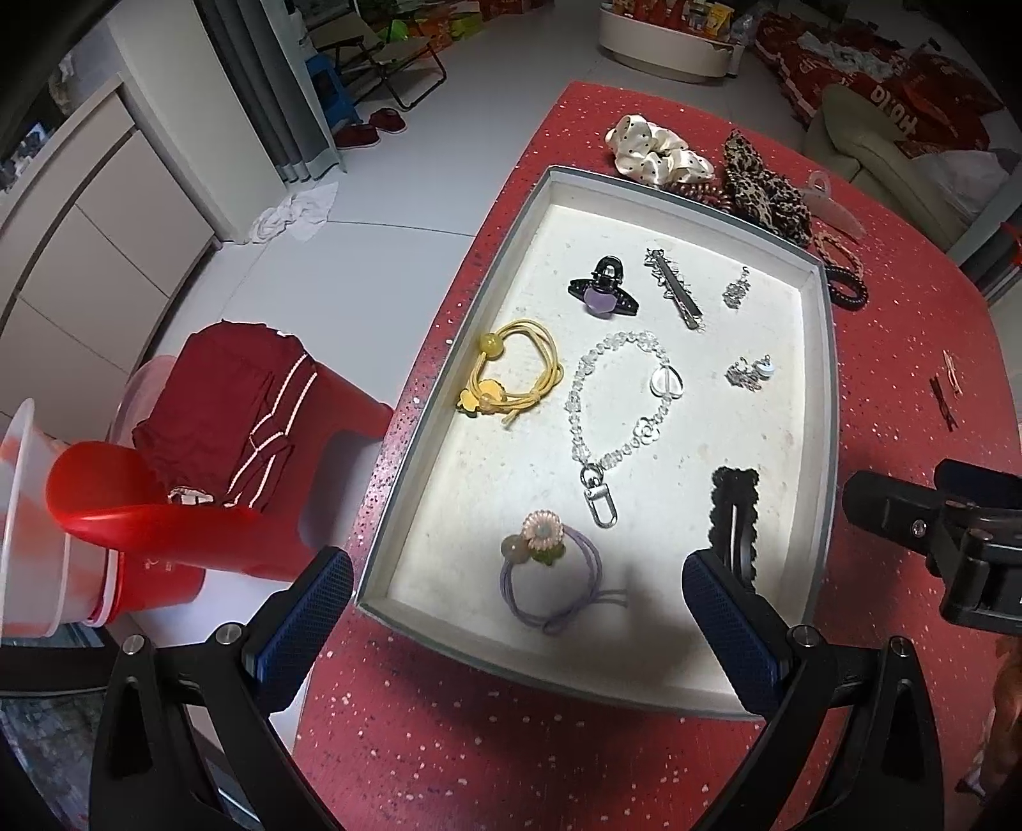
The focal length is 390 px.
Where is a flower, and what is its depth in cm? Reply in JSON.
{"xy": [541, 529], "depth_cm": 17.9}
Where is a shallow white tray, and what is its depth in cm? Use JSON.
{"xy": [470, 477], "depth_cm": 19.8}
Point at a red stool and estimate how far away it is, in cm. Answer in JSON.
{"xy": [221, 537], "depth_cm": 39.2}
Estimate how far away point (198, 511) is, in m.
0.36
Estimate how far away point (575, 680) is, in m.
0.16
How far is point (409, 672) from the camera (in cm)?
17.1
